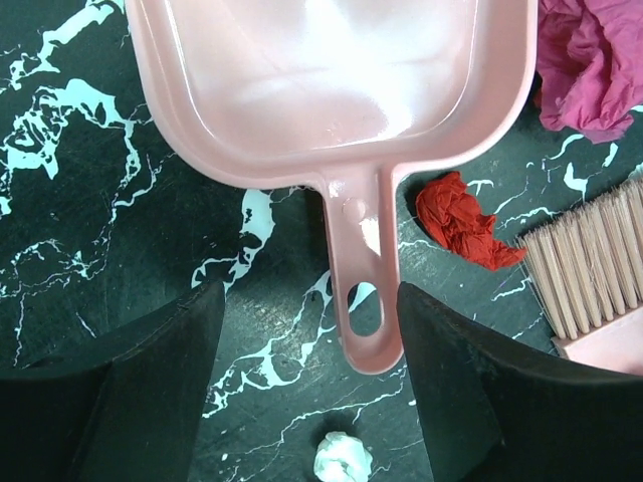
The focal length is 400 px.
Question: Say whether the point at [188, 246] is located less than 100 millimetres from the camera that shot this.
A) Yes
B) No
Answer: B) No

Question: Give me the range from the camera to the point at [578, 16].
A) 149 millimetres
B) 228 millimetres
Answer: A) 149 millimetres

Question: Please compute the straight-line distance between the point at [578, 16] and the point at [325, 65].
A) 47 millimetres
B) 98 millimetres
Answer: B) 98 millimetres

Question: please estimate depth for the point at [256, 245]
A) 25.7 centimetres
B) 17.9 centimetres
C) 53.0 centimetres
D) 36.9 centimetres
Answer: B) 17.9 centimetres

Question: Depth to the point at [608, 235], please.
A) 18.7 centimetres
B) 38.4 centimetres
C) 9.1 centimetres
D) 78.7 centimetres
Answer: A) 18.7 centimetres

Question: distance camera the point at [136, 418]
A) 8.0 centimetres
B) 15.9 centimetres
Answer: A) 8.0 centimetres

